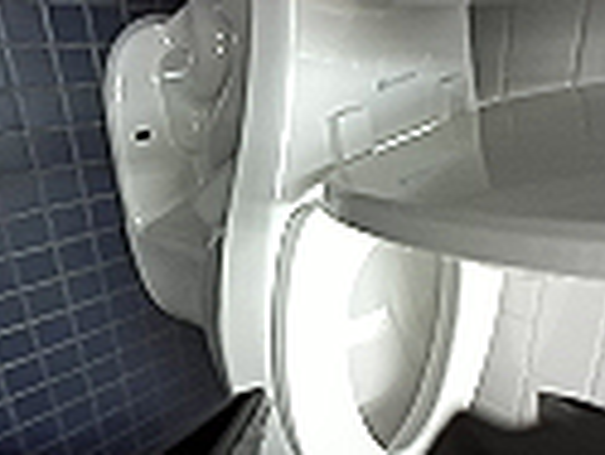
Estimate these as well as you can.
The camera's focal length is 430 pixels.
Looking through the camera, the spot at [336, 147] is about 34 cm away.
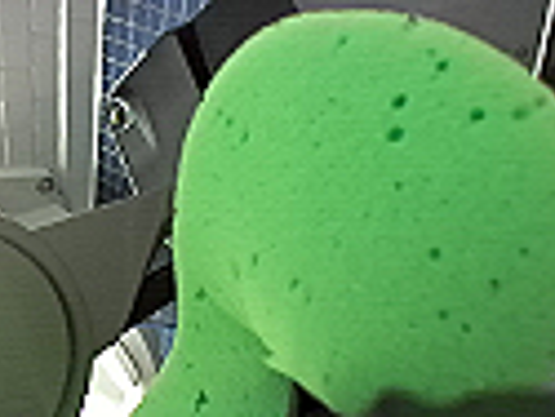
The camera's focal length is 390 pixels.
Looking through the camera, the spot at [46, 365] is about 16 cm away.
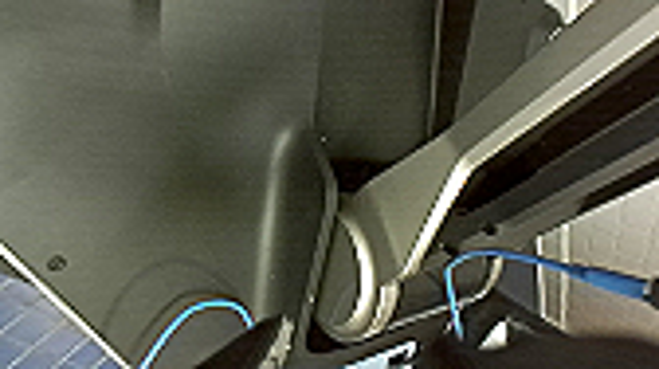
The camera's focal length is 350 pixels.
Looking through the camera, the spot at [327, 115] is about 34 cm away.
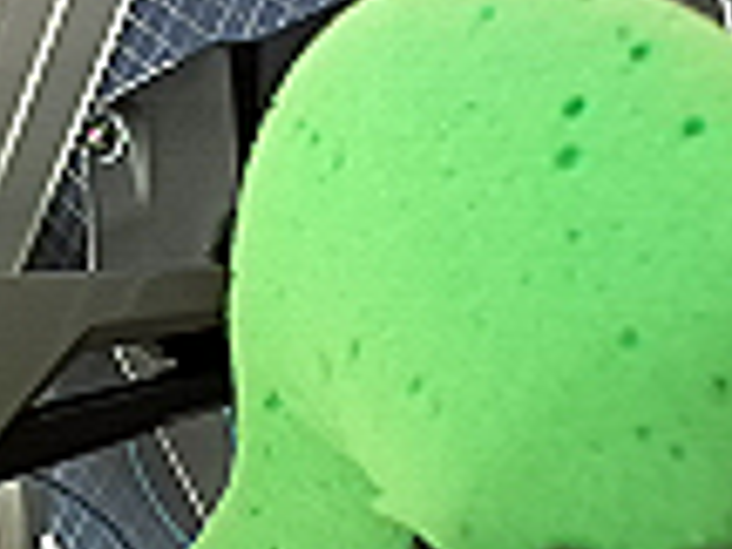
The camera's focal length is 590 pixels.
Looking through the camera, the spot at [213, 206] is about 59 cm away.
